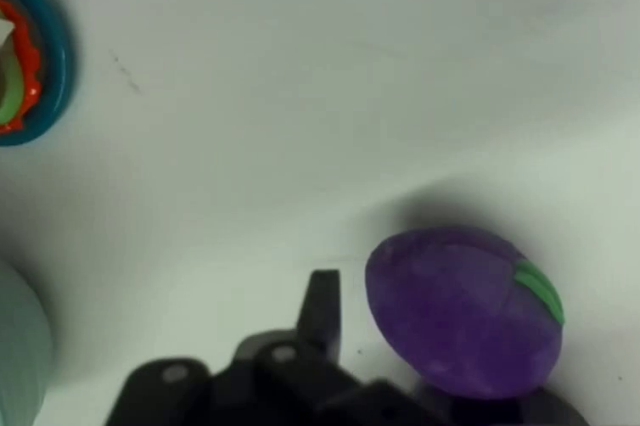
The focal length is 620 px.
Q: The purple plush toy width, in mm? Digits only.
A: 87
